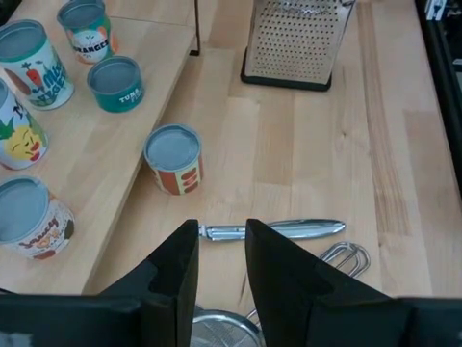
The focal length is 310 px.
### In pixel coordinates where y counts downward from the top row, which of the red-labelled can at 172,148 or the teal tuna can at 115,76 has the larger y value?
The red-labelled can

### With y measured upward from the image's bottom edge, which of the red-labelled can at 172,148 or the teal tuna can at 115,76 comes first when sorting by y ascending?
The red-labelled can

